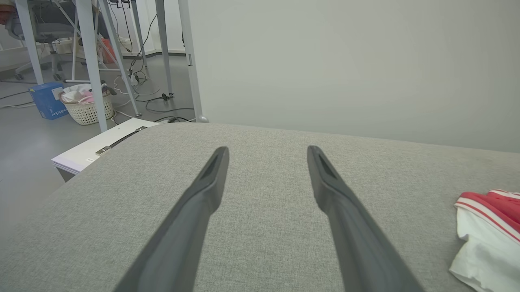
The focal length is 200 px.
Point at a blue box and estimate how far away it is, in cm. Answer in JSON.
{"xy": [44, 92], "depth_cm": 108.3}
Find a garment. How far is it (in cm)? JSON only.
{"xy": [479, 211], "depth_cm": 23.0}
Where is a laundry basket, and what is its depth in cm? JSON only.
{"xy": [83, 112], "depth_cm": 106.6}
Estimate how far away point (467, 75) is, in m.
0.484
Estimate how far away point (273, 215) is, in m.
0.229
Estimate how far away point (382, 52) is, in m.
0.498
